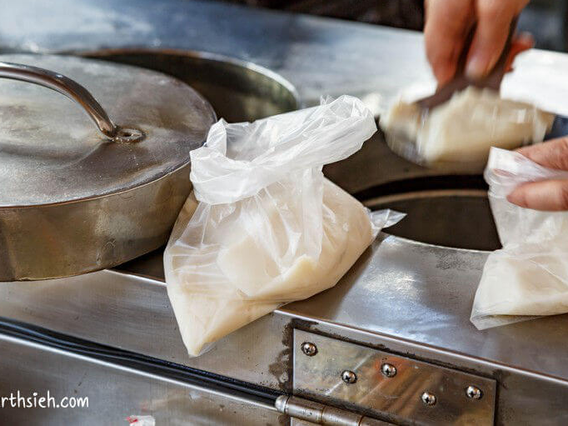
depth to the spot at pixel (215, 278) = 26.4 in
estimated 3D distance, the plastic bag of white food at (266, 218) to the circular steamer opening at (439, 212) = 9.2 in
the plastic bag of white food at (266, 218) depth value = 26.6 in
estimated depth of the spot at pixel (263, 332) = 26.3 in
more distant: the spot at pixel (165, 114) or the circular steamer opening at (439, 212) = the circular steamer opening at (439, 212)
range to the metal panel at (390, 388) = 25.8 in
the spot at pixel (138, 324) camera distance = 27.5 in
